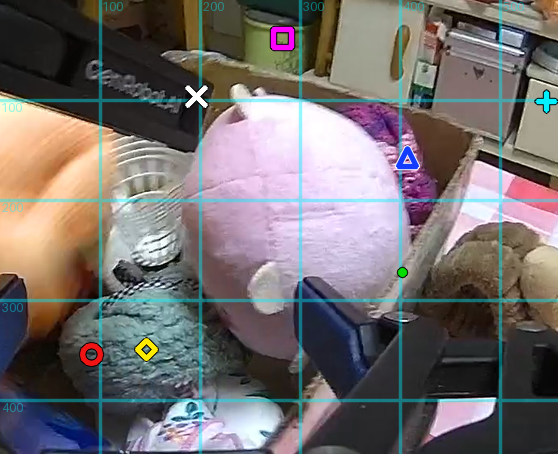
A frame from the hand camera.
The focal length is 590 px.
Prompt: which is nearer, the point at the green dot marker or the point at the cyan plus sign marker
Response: the point at the green dot marker

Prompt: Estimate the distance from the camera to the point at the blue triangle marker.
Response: approx. 30.7 cm

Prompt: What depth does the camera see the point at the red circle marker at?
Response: approx. 21.3 cm

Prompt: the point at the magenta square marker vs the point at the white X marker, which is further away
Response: the point at the magenta square marker

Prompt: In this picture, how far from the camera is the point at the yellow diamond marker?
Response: approx. 21.2 cm

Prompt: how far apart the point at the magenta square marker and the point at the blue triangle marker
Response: approx. 141.7 cm

